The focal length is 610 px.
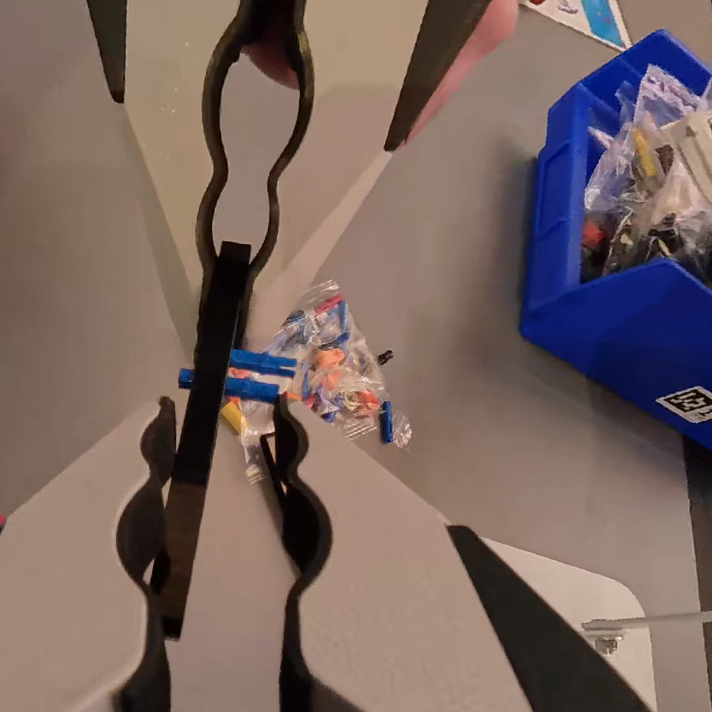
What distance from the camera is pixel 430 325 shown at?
1.366ft

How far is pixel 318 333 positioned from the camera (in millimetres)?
354

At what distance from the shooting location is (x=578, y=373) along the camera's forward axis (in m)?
0.484

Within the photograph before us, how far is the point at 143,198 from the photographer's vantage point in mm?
151

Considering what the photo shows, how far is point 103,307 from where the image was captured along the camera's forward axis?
288 millimetres

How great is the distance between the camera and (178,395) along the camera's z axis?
29.0cm

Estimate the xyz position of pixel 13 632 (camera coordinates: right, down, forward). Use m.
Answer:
(-0.042, 0.034, 0.063)

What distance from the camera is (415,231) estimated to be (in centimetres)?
44.8

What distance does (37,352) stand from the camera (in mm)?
259

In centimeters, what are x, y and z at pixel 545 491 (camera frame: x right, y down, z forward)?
(11.2, 9.1, 41.3)

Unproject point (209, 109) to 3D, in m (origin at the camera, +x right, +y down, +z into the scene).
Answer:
(-0.035, -0.053, 0.145)

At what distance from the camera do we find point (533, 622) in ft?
0.264
